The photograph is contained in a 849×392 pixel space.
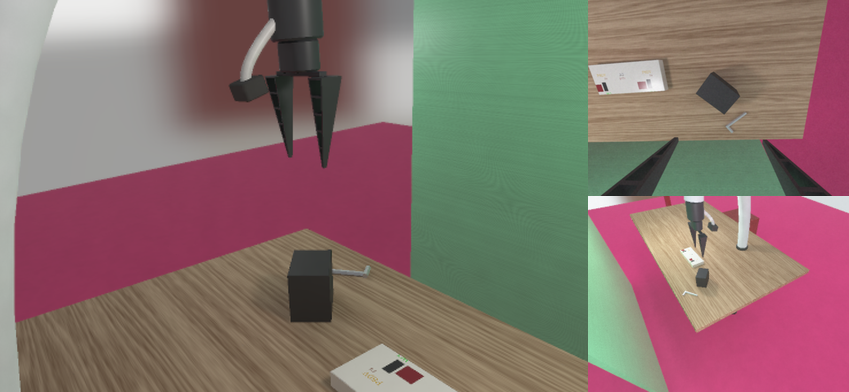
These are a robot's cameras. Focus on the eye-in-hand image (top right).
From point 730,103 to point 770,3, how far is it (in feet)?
0.84

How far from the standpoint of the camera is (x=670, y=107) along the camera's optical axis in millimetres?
350

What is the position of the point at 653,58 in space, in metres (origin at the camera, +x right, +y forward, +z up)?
(-0.184, 0.310, 0.112)

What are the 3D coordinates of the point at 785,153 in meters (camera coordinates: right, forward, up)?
(0.857, 1.402, -0.706)

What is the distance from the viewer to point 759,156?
2.317 feet

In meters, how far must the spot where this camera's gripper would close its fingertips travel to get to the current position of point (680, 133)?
0.30

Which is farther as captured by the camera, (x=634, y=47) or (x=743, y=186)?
(x=743, y=186)

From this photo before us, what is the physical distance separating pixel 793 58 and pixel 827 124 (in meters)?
1.50

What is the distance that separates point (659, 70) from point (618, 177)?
2.433 ft

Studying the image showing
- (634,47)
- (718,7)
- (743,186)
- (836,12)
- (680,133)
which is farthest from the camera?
(836,12)

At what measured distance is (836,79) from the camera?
1125mm

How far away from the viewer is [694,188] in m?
0.54

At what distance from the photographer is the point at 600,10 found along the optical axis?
0.930ft

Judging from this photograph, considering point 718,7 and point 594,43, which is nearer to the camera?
point 718,7

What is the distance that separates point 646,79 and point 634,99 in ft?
0.31

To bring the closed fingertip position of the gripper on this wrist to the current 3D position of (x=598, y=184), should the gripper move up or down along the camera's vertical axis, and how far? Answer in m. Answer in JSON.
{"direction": "down", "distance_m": 0.421}

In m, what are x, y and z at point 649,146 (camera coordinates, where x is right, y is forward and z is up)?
(-0.544, 0.864, -0.380)

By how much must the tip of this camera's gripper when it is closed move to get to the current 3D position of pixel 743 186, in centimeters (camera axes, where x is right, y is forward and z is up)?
(12.2, 42.9, -39.1)

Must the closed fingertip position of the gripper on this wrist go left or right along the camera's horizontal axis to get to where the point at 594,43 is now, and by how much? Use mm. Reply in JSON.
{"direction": "left", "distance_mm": 348}

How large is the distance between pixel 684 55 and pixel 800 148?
5.628ft

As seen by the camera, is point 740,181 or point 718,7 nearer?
point 718,7

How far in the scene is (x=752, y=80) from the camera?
0.31m

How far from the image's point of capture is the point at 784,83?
312 millimetres

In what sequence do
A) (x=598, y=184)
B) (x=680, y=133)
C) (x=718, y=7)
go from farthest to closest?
(x=598, y=184), (x=680, y=133), (x=718, y=7)

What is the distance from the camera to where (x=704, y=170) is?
63.6 cm

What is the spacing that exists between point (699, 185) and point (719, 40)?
658 mm

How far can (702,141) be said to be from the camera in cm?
88.6
